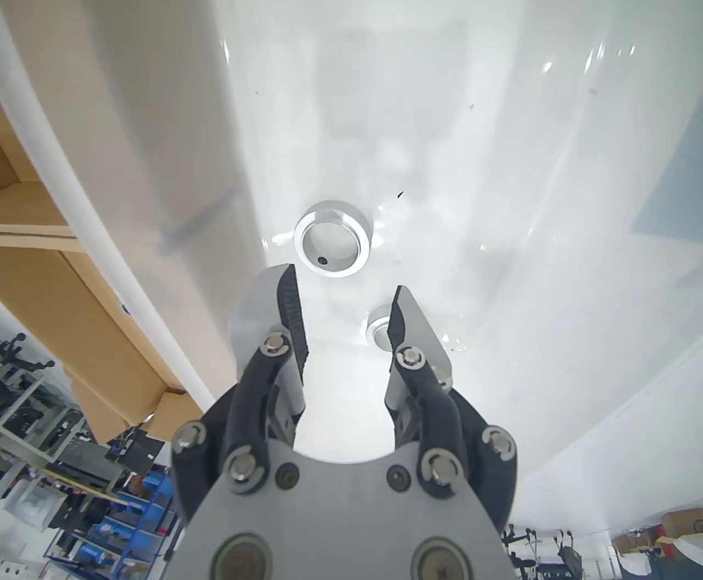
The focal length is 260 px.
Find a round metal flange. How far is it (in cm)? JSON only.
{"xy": [333, 234], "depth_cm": 17.4}
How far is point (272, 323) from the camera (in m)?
0.097
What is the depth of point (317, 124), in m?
0.135
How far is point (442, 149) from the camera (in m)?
0.133
